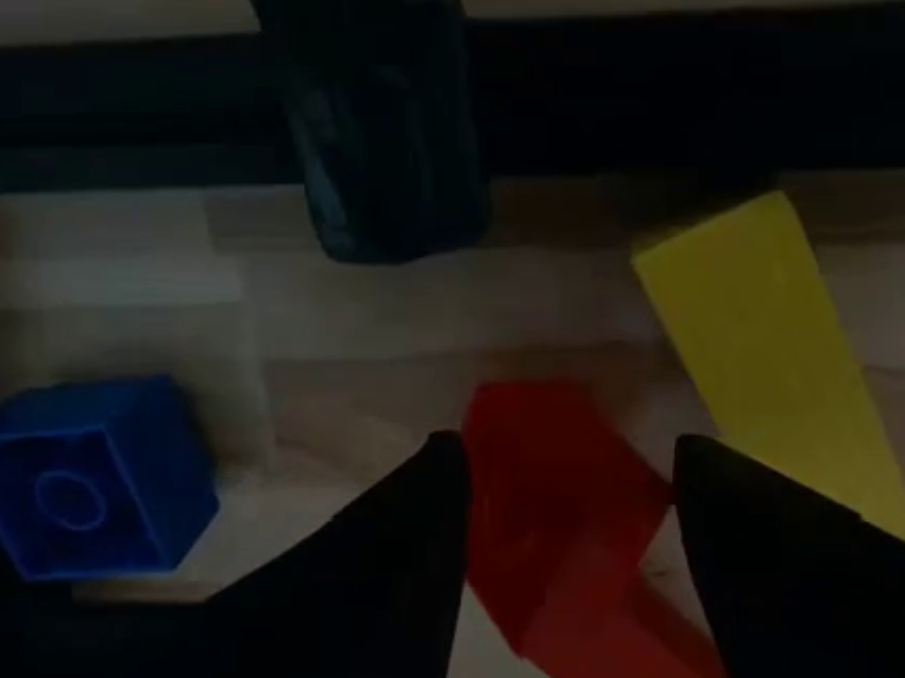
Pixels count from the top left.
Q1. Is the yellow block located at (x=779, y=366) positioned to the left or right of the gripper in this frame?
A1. right

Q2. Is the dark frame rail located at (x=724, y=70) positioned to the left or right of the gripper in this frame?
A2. right

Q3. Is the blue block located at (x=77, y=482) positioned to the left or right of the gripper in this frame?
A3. left

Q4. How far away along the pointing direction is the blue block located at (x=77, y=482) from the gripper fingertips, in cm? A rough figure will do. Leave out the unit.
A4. 1

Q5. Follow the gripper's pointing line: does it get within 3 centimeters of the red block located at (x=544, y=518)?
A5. Yes.

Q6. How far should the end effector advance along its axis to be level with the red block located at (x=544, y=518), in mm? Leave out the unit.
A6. 9

